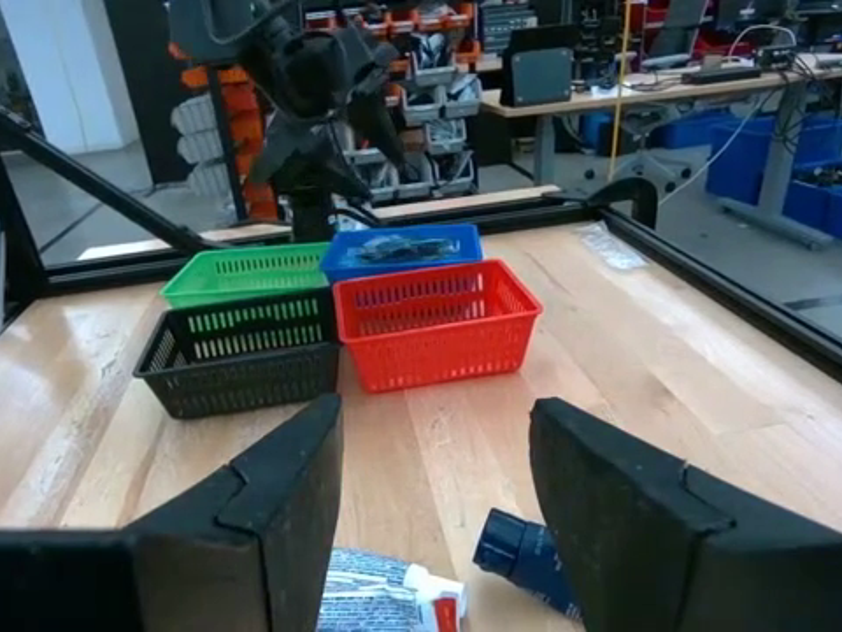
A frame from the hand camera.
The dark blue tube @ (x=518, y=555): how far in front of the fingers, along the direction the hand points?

around 4.4 in

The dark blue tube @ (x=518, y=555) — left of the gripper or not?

no

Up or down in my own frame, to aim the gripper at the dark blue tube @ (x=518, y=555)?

down

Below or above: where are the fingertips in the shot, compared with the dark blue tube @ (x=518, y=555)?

above

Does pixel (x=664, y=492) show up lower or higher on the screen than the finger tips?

lower

